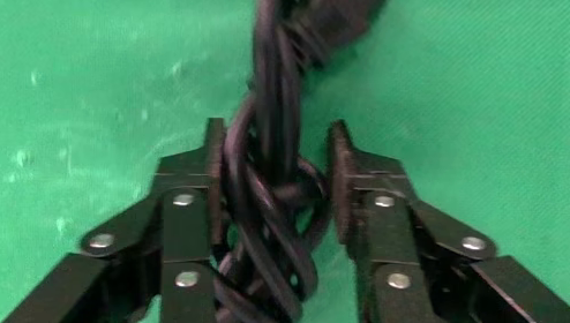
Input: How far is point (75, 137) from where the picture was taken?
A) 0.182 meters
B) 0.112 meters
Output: A)
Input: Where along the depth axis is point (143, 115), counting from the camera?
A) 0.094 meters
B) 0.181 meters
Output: B)
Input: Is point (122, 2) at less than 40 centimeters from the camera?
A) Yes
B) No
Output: A)
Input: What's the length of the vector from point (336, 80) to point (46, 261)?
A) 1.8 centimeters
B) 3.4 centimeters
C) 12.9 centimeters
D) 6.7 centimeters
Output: C)
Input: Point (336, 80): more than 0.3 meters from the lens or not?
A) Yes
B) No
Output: B)
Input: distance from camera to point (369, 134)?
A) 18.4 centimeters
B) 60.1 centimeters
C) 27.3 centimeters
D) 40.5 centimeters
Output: A)
